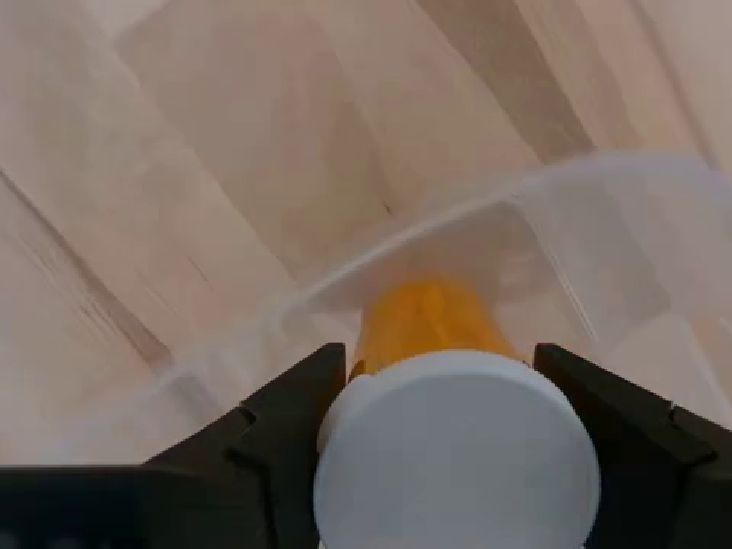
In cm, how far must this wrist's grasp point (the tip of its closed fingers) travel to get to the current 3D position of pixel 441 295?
3.0

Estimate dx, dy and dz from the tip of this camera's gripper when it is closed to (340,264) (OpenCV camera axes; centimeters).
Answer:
(-2.5, -2.2, 4.0)

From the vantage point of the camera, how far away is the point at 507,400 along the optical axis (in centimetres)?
7.5

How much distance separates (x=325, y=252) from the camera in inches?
5.78

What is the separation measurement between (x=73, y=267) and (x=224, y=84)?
0.070m

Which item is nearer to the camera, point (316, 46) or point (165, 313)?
point (316, 46)

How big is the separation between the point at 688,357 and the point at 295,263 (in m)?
0.129

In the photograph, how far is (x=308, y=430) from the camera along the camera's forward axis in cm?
7.6

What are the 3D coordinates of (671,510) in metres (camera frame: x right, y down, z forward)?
(0.039, 0.030, 0.060)

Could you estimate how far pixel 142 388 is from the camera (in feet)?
0.523

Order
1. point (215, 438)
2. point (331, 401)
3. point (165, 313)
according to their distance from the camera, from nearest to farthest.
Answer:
point (215, 438), point (331, 401), point (165, 313)

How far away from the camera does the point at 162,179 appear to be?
0.143m

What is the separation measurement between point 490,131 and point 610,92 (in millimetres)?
35

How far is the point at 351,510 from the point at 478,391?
0.094 ft

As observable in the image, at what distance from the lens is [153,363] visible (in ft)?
0.515

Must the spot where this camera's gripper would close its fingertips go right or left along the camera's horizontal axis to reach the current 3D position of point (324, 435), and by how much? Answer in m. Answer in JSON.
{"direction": "left", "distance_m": 0.025}

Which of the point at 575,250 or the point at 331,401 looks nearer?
the point at 331,401

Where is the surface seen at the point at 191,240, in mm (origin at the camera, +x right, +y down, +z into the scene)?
(-50, -10, 147)

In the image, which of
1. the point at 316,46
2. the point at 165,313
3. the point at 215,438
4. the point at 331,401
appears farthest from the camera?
the point at 165,313

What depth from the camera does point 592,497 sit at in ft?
0.253

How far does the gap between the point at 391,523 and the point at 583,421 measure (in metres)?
0.036

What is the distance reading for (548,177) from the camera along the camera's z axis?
140mm

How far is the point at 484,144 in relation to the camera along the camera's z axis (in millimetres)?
138

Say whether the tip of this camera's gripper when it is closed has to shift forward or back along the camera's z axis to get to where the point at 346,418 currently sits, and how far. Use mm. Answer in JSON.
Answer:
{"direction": "back", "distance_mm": 31}

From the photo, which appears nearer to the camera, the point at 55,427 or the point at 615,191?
the point at 615,191

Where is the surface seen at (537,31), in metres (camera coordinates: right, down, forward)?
(0.046, -0.065, 0.130)
